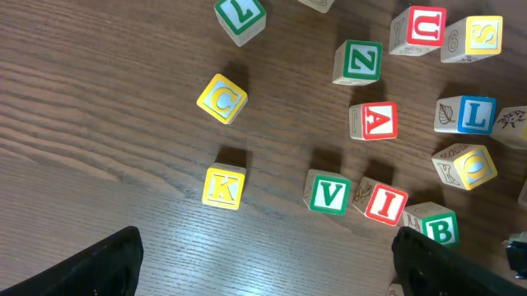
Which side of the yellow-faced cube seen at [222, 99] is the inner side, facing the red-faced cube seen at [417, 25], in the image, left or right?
right
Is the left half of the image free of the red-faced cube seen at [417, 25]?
yes
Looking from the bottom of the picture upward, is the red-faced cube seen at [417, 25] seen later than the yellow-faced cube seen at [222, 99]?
yes
